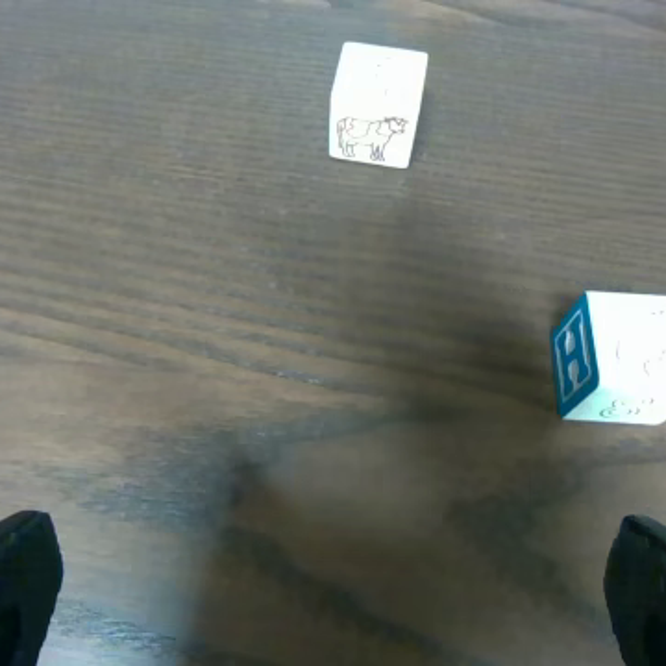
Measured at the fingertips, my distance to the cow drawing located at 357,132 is 6.3 inches.
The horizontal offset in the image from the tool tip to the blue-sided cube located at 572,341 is 2.9 inches to the right.
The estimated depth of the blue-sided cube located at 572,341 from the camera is 7.0 inches.
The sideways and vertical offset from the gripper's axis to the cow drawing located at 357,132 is 0.4 inches to the right and 1.7 inches up.
